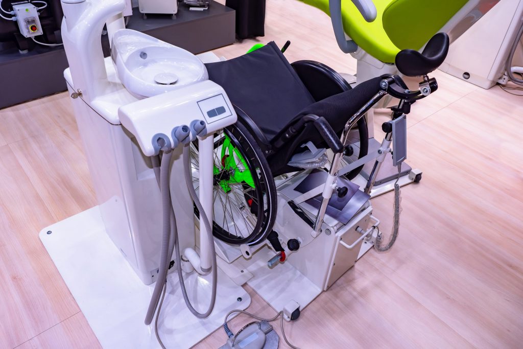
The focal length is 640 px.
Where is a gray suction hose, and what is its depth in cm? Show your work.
Location: (211, 245)
Edges: (187, 144), (203, 317)
Size in pixels = sqrt((203 - 187)^2 + (317 - 144)^2) = 174 px
Actual size: about 63.5 cm
Depth = focal length * actual size / size in pixels = 640 * 63.5 / 174 = 233.6 cm
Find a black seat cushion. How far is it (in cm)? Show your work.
Location: (332, 115)
Edges: (269, 165), (379, 77)
Size in pixels = sqrt((379 - 269)^2 + (165 - 77)^2) = 141 px
Actual size: about 52.9 cm
Depth = focal length * actual size / size in pixels = 640 * 52.9 / 141 = 240.1 cm
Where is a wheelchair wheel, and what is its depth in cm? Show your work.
Location: (239, 188)
Edges: (229, 126), (250, 244)
Size in pixels = sqrt((250 - 229)^2 + (244 - 126)^2) = 120 px
Actual size: about 52.1 cm
Depth = focal length * actual size / size in pixels = 640 * 52.1 / 120 = 277.9 cm
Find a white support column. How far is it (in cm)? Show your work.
Location: (205, 195)
Edges: (204, 271), (208, 135)
Size in pixels = sqrt((208 - 204)^2 + (271 - 135)^2) = 136 px
Actual size: about 49.9 cm
Depth = focal length * actual size / size in pixels = 640 * 49.9 / 136 = 234.8 cm
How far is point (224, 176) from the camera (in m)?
2.831
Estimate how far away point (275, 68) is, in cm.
294.8
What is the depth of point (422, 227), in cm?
327.6
